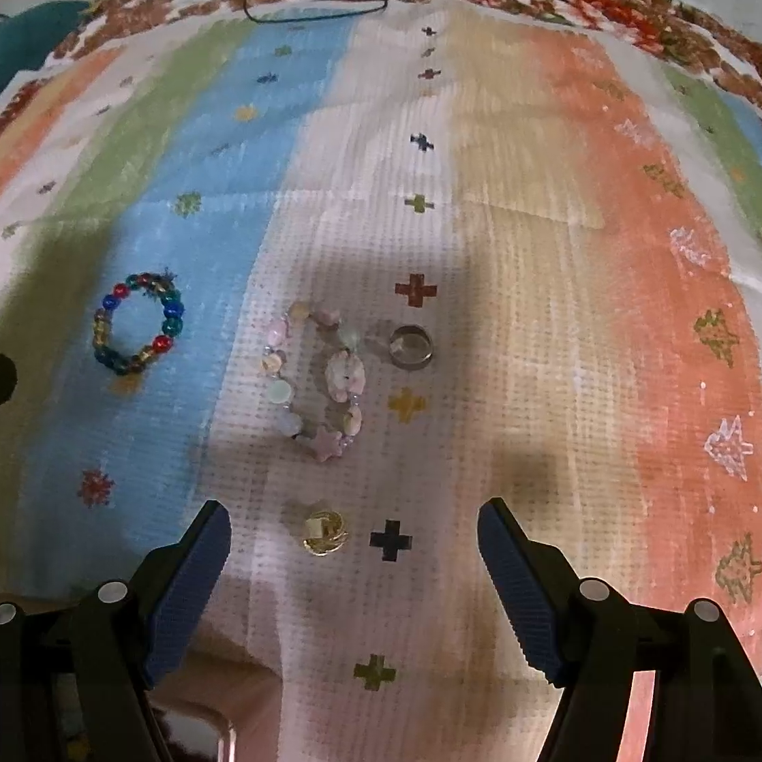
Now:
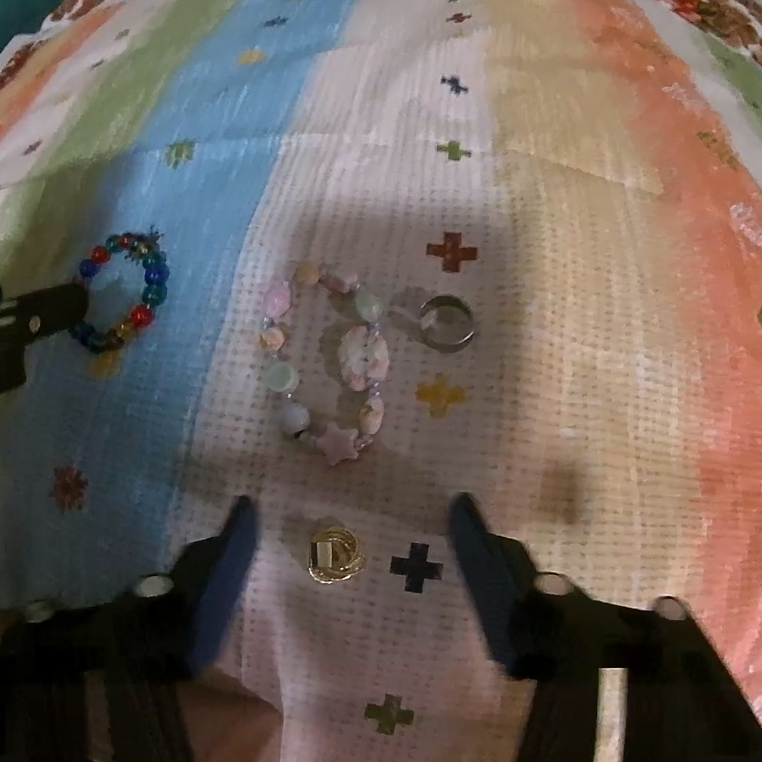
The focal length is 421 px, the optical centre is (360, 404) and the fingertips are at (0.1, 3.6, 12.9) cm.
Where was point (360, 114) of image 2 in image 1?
[343, 172]
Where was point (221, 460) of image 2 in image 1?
[231, 460]
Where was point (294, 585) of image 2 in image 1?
[292, 560]
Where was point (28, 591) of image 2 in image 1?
[50, 578]
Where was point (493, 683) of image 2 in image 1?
[461, 641]
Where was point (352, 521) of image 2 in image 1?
[338, 504]
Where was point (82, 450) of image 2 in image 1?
[109, 455]
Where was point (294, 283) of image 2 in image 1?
[289, 318]
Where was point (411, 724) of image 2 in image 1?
[393, 680]
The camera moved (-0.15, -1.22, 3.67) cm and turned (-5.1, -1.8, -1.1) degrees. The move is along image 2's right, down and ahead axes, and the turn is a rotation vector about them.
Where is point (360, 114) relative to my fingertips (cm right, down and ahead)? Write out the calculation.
Same point in image 1: (343, 172)
Lens distortion: too large to triangulate
Depth ≈ 17.5 cm
Right of the camera ≈ 0.0 cm
Down from the camera ≈ -14.6 cm
From the fingertips = (right, down, depth) - fingertips = (0.0, -14.6, 17.5) - (0.1, 3.6, 12.9) = (-0.1, -18.2, 4.6) cm
Between the fingers? no
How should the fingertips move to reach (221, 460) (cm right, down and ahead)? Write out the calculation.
Same point in image 1: (231, 460)
Lens distortion: small
Corrected for the turn = (231, 460) rotated by (5.1, 1.8, 1.1) degrees = (246, 420)
Shift in y = 420 - 460 = -40 px
Pixels from centre = 420 - 404 = 16 px
Depth = (focal length · move down - pixels from centre · move ahead) / shift = (421 · (-1.22) - 16 · 3.67) / (-40) = (-513.62 - 58.72) / (-40) = -572.34 / (-40) = 14.3 cm
Right of the camera ≈ -5.0 cm
Down from the camera ≈ 2.0 cm
From the fingertips = (right, down, depth) - fingertips = (-5.0, 2.0, 14.3) - (0.1, 3.6, 12.9) = (-5.1, -1.6, 1.4) cm
Between the fingers? no
